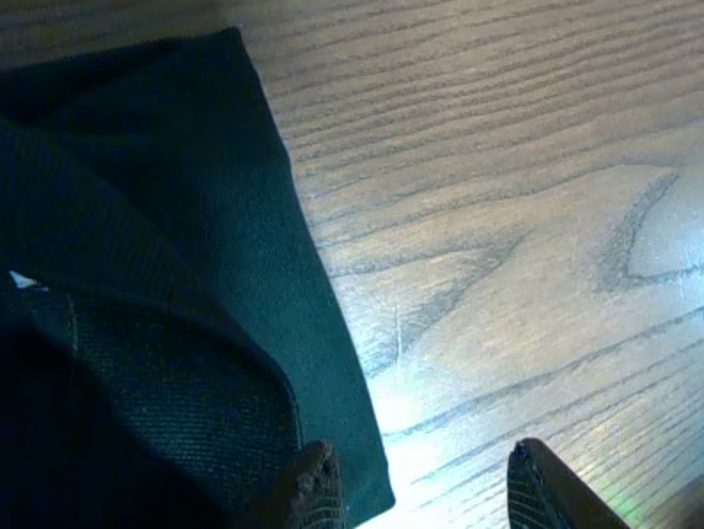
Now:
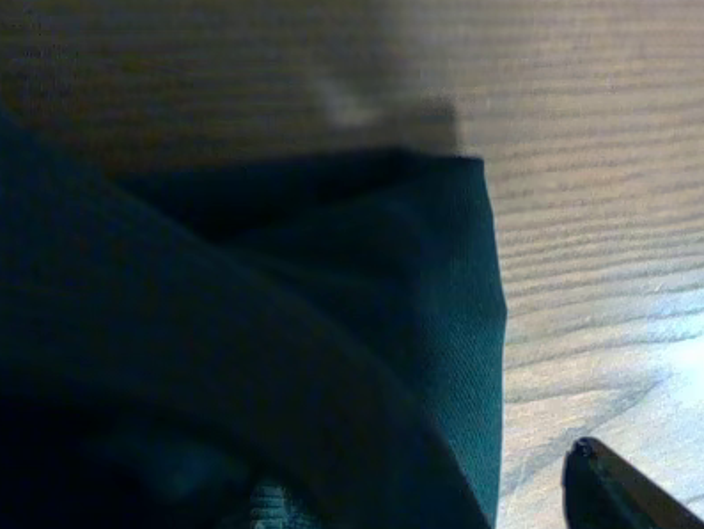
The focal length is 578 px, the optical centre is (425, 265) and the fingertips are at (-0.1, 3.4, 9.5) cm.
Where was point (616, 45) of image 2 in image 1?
out of view
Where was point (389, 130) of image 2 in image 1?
[155, 25]
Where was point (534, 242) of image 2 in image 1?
[340, 112]
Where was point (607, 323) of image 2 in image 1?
[445, 184]
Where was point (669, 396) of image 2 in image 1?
[539, 250]
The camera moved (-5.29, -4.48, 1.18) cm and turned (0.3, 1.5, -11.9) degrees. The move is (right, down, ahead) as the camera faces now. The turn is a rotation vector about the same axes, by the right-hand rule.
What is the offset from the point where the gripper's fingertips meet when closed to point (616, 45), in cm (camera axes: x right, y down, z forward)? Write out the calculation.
Same point in image 1: out of view, so can't triangulate
Depth by eye: about 16.1 cm
Right of the camera = (x - centre x) * depth / focal length = (616 - 425) * 16.1 / 578 = 5.3 cm
Down from the camera = (y - centre y) * depth / focal length = (45 - 265) * 16.1 / 578 = -6.1 cm
From the fingertips = (right, down, depth) - fingertips = (5.3, -6.1, 16.1) - (-0.1, 3.4, 9.5) = (5.4, -9.5, 6.6) cm
Is that point where the fingertips would close? no
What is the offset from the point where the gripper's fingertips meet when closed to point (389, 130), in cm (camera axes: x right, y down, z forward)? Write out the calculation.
Same point in image 1: (155, 25)
Lens distortion: small
Without the rotation = (155, 25) rotated by (-0.3, -1.5, 11.9) degrees = (193, -27)
Disparity in x = 193 - 389 = -196 px
Pixels from centre = 193 - 425 = -232 px
Depth = (focal length * move right - pixels from centre * move ahead) / disparity = (578 * (-5.29) - (-232) * 1.18) / (-196) = (-3057.62 - (-273.76)) / (-196) = -2783.86 / (-196) = 14.2 cm
Right of the camera = (x - centre x) * depth / focal length = (389 - 425) * 14.2 / 578 = -0.9 cm
Down from the camera = (y - centre y) * depth / focal length = (130 - 265) * 14.2 / 578 = -3.3 cm
From the fingertips = (right, down, depth) - fingertips = (-0.9, -3.3, 14.2) - (-0.1, 3.4, 9.5) = (-0.8, -6.7, 4.7) cm
Is that point where the fingertips would close? no
